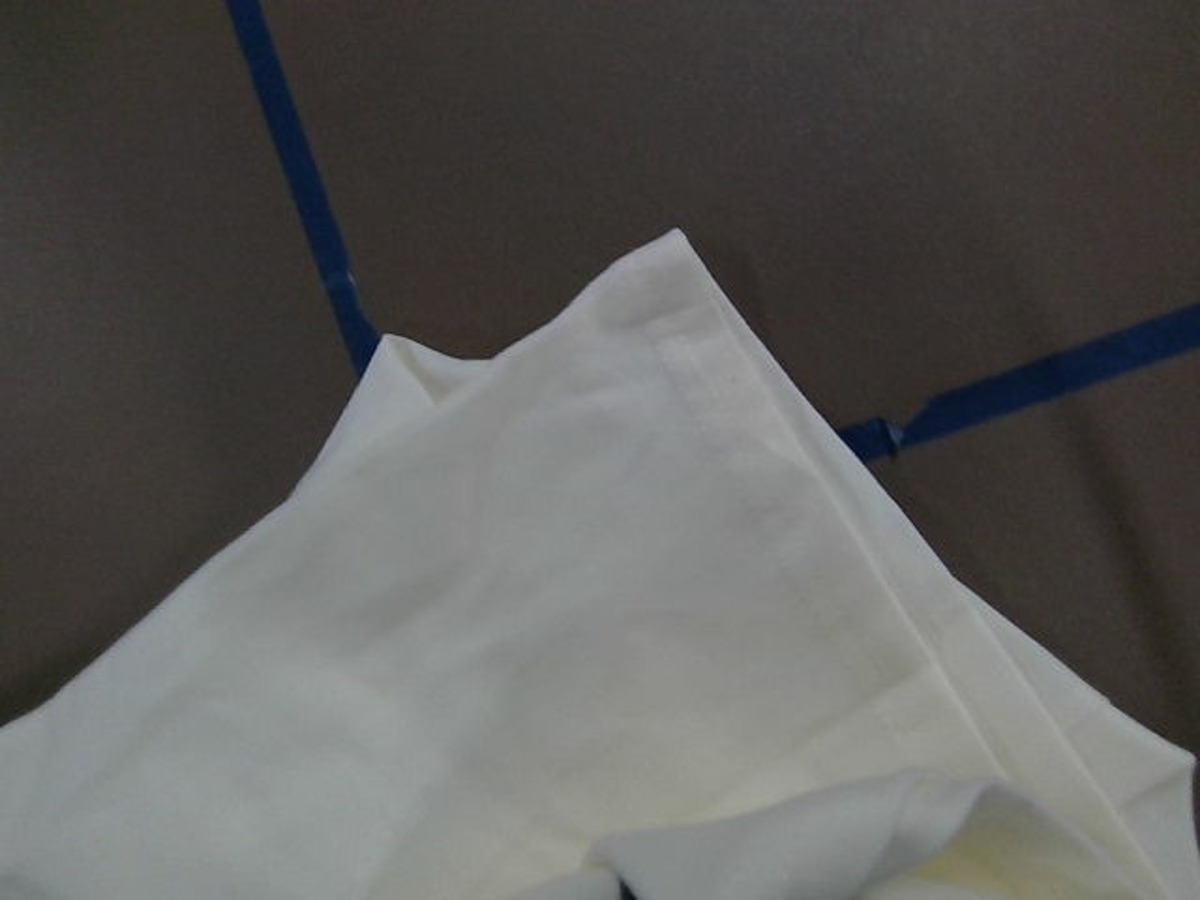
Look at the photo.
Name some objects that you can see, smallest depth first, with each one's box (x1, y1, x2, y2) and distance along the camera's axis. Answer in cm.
blue tape: [838, 304, 1200, 461]; 20.6 cm
blue tape: [227, 0, 379, 375]; 24.9 cm

